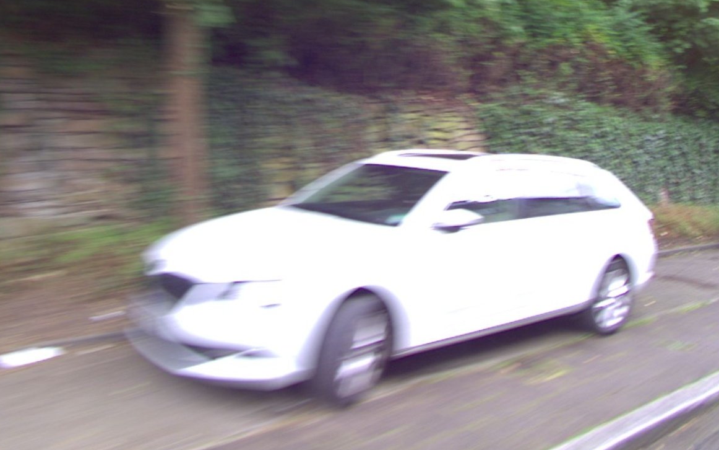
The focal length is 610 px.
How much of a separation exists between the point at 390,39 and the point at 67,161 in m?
4.62

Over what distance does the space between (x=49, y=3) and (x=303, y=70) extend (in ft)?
12.9

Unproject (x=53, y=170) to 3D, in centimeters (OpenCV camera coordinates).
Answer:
(-292, -51, 587)

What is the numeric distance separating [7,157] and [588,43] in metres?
8.98

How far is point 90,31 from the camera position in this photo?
6222 millimetres

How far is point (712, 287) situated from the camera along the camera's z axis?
7.53 meters

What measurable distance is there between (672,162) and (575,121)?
3674 mm

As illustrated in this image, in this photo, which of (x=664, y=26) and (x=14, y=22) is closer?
(x=14, y=22)

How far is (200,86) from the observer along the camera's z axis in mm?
6646

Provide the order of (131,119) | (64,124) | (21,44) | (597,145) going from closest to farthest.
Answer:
(21,44)
(64,124)
(131,119)
(597,145)

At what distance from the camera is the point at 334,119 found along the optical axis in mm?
7711

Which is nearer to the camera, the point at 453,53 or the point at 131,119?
the point at 131,119

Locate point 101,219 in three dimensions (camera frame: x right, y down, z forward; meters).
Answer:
(-2.58, -0.06, 6.17)

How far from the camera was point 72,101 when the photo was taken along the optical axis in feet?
19.3

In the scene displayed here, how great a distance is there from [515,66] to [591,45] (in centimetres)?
137

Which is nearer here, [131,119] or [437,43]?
[131,119]

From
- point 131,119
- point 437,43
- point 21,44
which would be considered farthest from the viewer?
point 437,43

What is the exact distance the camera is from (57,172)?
5903 mm

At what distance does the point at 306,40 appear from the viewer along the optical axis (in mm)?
7635

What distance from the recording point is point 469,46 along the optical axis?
903 centimetres

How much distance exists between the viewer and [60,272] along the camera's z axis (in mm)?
5263

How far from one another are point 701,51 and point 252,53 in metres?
11.2

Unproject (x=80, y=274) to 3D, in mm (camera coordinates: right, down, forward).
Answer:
(-2371, 399, 5286)
